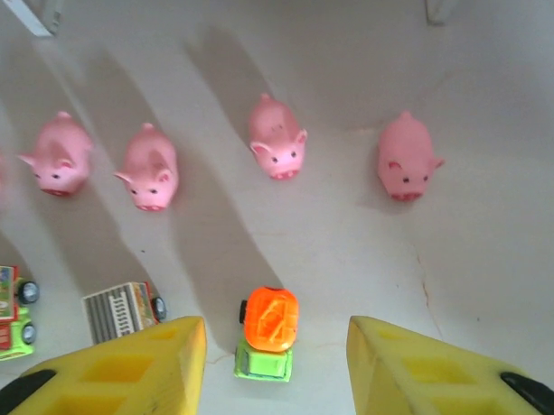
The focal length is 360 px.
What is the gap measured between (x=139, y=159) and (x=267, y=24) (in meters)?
0.14

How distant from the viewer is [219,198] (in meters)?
0.22

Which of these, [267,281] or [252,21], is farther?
[252,21]

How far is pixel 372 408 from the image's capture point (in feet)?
0.24

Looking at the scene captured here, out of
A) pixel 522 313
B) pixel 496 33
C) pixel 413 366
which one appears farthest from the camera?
pixel 496 33

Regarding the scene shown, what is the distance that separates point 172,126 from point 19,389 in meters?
0.20

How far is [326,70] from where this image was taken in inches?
9.55

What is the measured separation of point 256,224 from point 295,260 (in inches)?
1.27

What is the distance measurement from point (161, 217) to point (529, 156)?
232 millimetres

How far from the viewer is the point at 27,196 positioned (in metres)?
0.22

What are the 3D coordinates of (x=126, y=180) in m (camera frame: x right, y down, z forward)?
(-0.083, -0.015, 0.195)

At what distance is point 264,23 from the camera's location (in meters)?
0.26

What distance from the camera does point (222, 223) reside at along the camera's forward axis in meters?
0.21

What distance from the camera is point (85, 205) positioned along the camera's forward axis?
220 millimetres

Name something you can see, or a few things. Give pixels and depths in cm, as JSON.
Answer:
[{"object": "orange-topped toy", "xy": [269, 327], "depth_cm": 16.5}]

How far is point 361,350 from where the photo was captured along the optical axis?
81 millimetres

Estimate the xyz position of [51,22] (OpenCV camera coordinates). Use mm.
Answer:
(-167, -137, 258)

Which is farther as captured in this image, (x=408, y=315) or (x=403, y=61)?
(x=403, y=61)
